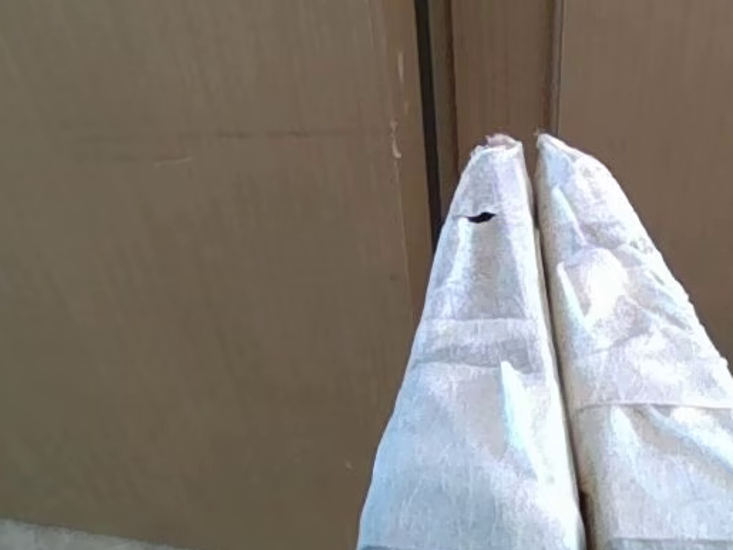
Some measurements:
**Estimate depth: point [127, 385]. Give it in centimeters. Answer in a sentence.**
In camera coordinates, point [127, 385] has a depth of 68.0 cm.

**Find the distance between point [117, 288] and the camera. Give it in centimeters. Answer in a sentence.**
Looking through the camera, point [117, 288] is about 59.9 cm away.

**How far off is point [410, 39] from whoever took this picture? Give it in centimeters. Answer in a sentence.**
The distance between the lens and point [410, 39] is 45.3 cm.

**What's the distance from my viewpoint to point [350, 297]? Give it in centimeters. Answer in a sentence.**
The camera is separated from point [350, 297] by 55.2 cm.

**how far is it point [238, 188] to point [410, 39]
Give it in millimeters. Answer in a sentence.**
The vector from point [238, 188] to point [410, 39] has a length of 127 mm.

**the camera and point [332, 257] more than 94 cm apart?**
no

